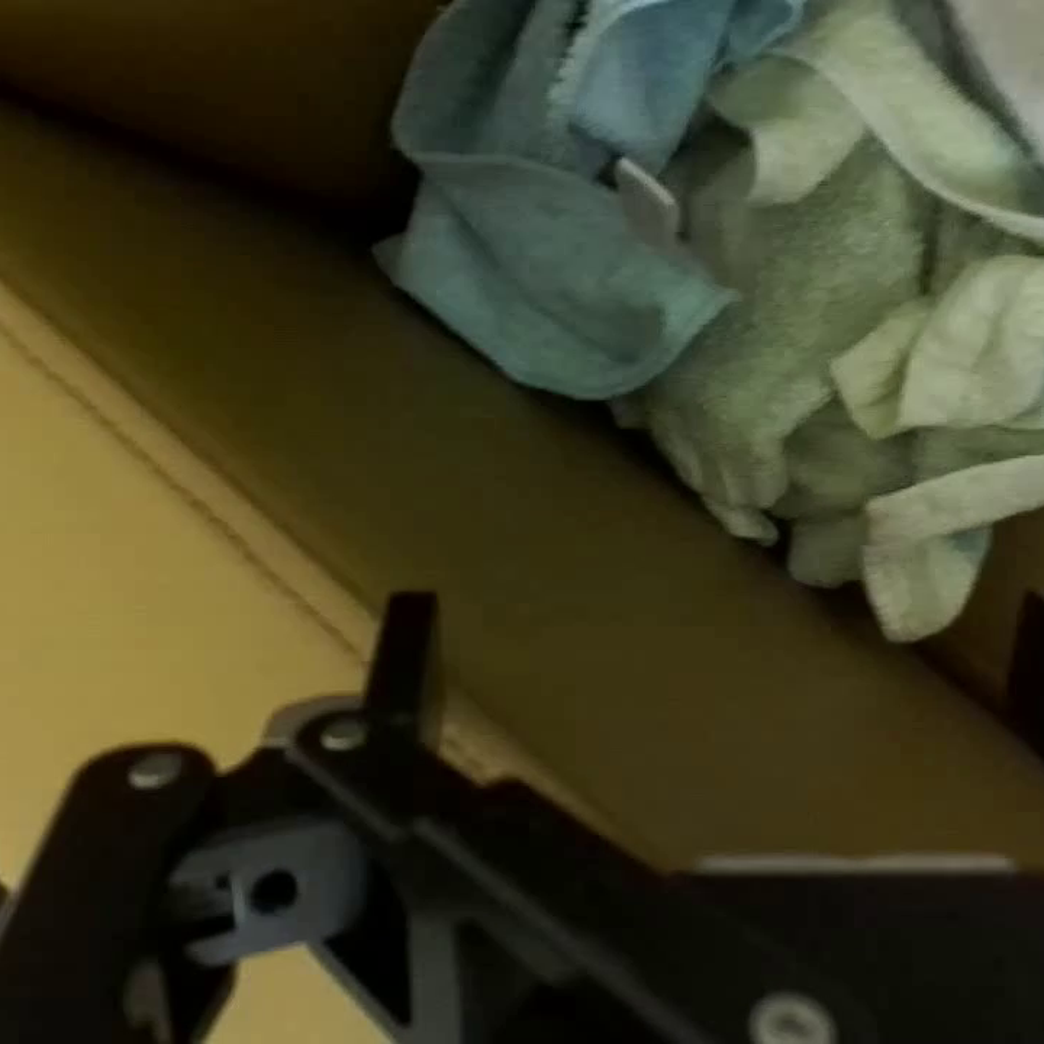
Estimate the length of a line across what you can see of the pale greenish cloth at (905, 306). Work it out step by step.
Physical size ≈ 13.5 cm
Opposite edges: (714, 511), (1035, 168)
Apparent size = √((1035 − 714)² + (511 − 168)²) = 470 px
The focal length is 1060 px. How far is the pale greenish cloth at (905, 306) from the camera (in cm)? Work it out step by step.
Distance = focal length × physical size ÷ apparent size = 1060 × 13.5 ÷ 470 = 30.4 cm
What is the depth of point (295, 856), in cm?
11.3
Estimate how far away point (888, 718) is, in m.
0.278
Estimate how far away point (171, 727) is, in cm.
17.9
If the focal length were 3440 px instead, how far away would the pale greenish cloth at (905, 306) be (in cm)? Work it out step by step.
Distance = focal length × physical size ÷ apparent size = 3440 × 13.5 ÷ 470 = 98.8 cm
